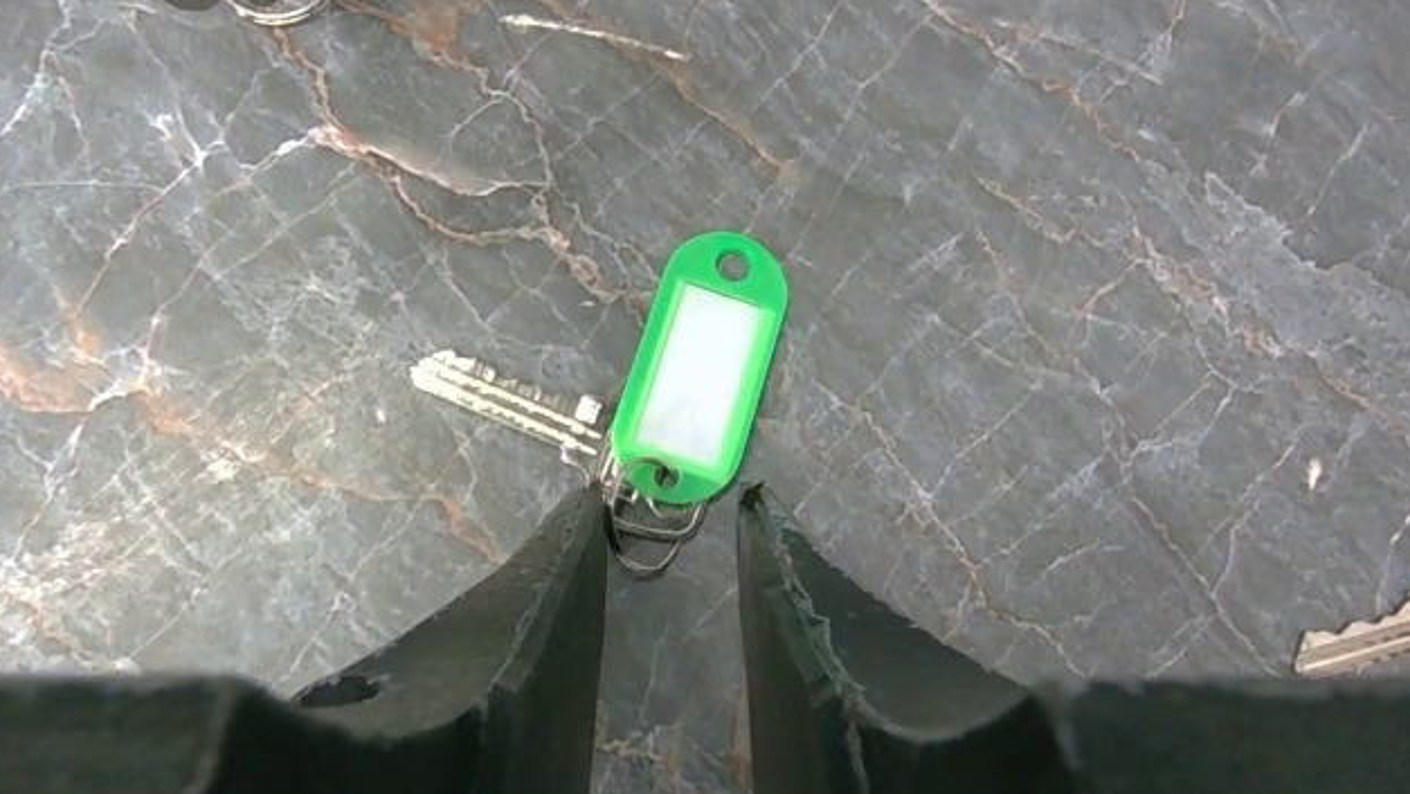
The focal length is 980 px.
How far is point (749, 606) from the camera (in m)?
0.12
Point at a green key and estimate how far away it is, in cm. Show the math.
Pixel: (702, 361)
Endpoints: (658, 499), (745, 237)
Span in the image = sqrt((745 - 658)^2 + (499 - 237)^2) = 276 px
True span ≈ 4.8 cm
Depth = focal length * true span / span in the image = 980 * 4.8 / 276 = 17.0 cm
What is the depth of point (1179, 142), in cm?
19.0
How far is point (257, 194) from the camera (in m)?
0.16
